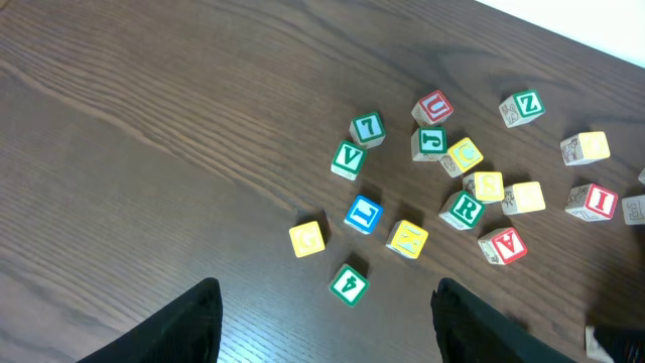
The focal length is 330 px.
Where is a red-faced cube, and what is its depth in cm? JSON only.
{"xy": [592, 202], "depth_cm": 34.2}
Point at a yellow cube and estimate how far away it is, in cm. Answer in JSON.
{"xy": [307, 242], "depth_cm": 33.1}
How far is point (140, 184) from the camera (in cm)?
37.0
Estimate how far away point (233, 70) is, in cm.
40.0
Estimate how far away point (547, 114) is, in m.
0.394
